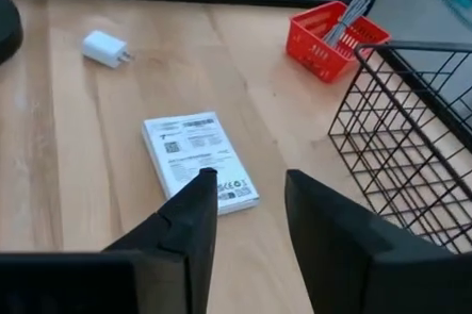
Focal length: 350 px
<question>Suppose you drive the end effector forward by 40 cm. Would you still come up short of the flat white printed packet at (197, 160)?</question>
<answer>No.</answer>
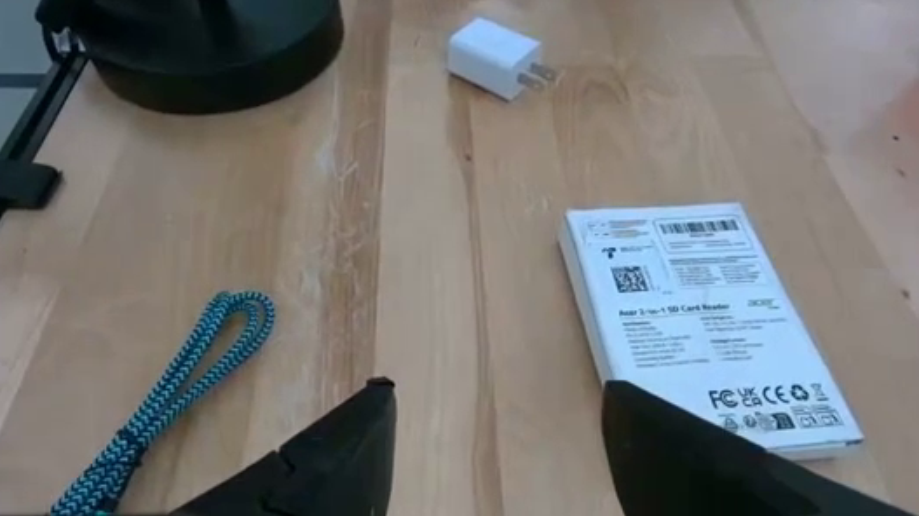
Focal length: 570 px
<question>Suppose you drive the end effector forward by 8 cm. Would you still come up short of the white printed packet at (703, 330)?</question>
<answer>Yes.</answer>
